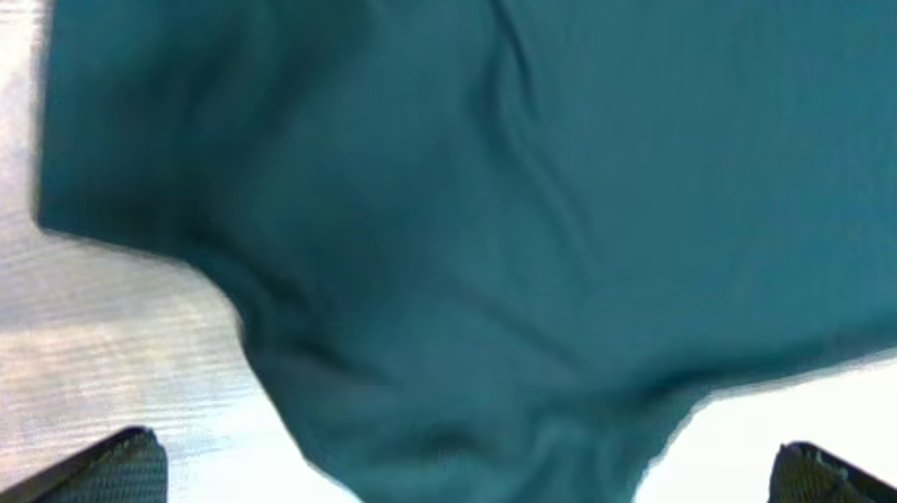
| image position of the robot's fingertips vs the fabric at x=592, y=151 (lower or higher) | lower |
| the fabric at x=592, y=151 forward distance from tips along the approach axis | 0.224 metres |
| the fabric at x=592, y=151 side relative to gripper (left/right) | right |
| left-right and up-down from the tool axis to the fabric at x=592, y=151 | 0.058 metres right, 0.025 metres down |
